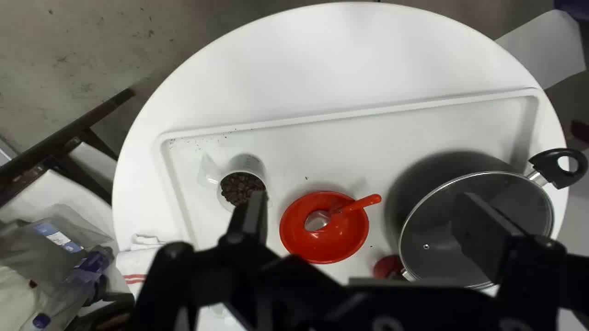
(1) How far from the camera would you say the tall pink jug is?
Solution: There isn't a tall pink jug in this view.
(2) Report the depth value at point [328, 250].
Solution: Its depth is about 676 mm.
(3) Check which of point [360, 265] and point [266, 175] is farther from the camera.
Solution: I'd go with point [360, 265].
